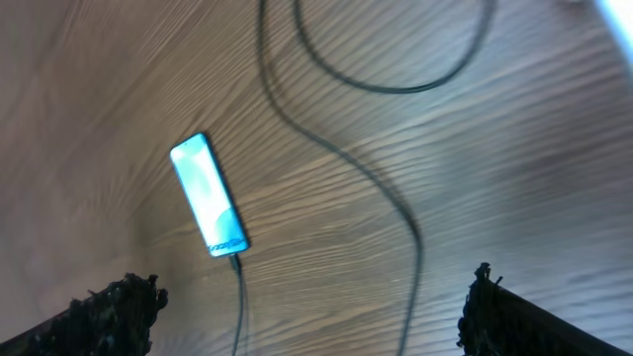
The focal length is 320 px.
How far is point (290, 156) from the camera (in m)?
0.347
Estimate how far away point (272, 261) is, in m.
0.394
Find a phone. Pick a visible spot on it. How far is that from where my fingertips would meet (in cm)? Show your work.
Where the fingertips would meet: at (312, 294), depth ≈ 9.5 cm
Phone: at (208, 193), depth ≈ 41.1 cm
Forward = object depth - fingertip depth = 41.1 - 9.5 = 31.6 cm
Right of the fingertips ≈ -13.5 cm
Down from the fingertips ≈ -1.3 cm
Distance = √(forward² + right² + down²) = √(31.6² + (-13.5)² + (-1.3)²) = 34.4 cm
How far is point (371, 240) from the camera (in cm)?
32.1
